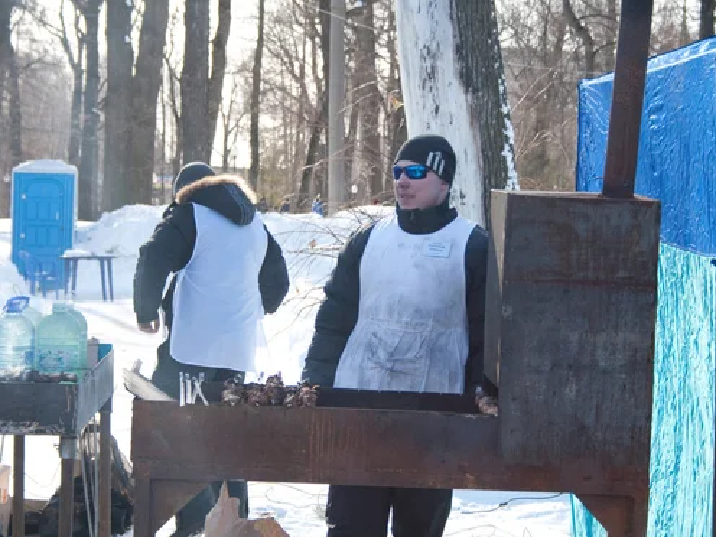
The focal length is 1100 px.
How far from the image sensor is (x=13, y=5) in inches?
1246

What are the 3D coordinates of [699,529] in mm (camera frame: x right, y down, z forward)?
(1178, 900, 3758)

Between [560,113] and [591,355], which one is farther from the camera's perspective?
[560,113]

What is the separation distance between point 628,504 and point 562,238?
81 cm

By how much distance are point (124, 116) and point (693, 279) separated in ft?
61.2

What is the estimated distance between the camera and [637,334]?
313 centimetres

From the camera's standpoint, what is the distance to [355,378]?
382 centimetres

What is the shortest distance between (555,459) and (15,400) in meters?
1.85

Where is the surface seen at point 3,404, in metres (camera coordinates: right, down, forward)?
(-1.20, 0.46, 3.76)

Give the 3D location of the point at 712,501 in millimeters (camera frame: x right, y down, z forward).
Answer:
(1182, 778, 3630)

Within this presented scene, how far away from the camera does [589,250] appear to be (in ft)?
10.2

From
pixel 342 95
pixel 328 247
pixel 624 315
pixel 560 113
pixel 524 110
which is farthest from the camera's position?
pixel 560 113

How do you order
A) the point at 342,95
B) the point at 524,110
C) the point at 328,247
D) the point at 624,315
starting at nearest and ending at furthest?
1. the point at 624,315
2. the point at 328,247
3. the point at 524,110
4. the point at 342,95

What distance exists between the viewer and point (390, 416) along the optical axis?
10.3ft

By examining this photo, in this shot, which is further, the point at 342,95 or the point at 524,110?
the point at 342,95

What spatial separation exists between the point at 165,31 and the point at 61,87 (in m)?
59.6

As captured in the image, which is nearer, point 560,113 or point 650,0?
point 650,0

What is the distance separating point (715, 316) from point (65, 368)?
7.49ft

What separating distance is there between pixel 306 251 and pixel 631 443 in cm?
526

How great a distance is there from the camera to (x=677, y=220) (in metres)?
4.03

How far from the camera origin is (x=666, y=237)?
4204 millimetres

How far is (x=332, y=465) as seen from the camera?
10.4 feet

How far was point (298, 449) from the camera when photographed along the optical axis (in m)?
3.17
